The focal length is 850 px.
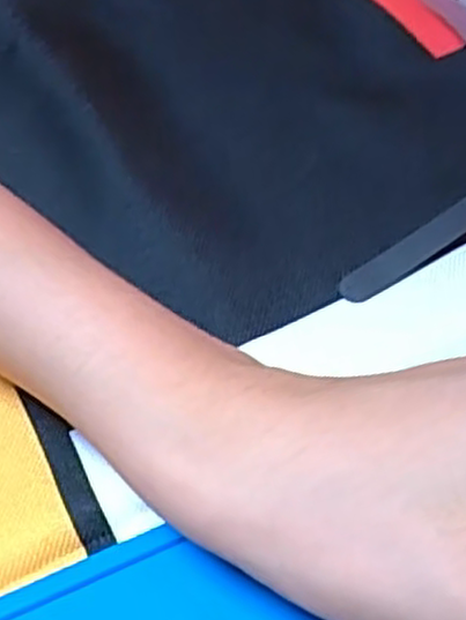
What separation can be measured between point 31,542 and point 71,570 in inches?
0.54

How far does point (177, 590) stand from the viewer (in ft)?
0.63

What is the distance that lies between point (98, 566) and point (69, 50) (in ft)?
0.62

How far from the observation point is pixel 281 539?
0.15m

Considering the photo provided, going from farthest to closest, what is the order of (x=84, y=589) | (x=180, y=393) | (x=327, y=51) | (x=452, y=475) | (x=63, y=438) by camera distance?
1. (x=327, y=51)
2. (x=63, y=438)
3. (x=84, y=589)
4. (x=180, y=393)
5. (x=452, y=475)

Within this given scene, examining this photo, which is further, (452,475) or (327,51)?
(327,51)

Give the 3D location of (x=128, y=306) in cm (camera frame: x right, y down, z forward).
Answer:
(-2.2, 0.0, 18.4)

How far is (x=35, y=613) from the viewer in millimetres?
192

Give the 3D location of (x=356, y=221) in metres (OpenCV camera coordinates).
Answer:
(0.037, -0.026, 0.256)

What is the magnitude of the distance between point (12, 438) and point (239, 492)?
0.09m

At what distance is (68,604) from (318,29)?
213 mm

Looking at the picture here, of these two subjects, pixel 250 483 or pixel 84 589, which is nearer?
pixel 250 483

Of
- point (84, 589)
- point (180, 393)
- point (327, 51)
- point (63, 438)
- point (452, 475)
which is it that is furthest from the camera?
point (327, 51)

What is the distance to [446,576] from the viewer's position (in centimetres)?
13.6

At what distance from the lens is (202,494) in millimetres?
159

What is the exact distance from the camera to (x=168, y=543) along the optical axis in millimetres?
198

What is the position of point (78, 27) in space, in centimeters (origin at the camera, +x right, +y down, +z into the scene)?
(-5.5, -10.1, 31.7)

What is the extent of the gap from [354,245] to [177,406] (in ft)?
0.34

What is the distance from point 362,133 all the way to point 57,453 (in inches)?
5.63

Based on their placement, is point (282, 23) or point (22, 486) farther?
point (282, 23)

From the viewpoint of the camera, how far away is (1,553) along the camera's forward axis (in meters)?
0.20

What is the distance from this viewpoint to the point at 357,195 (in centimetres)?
26.4

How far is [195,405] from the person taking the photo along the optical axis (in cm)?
16.5
